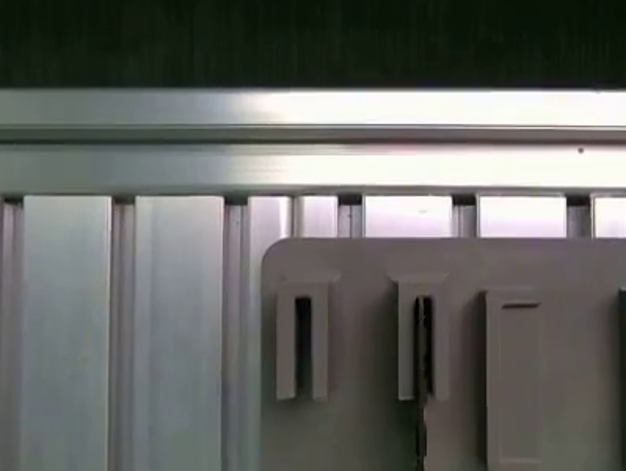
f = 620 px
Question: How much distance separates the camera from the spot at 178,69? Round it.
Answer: Around 1.06 metres

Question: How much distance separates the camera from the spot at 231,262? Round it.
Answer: Around 0.22 metres

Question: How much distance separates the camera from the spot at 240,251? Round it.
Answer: Around 0.22 metres

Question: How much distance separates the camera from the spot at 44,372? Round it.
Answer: Around 0.22 metres

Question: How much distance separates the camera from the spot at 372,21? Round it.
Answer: Around 1.03 metres

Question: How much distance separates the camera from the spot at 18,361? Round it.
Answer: Around 0.22 metres

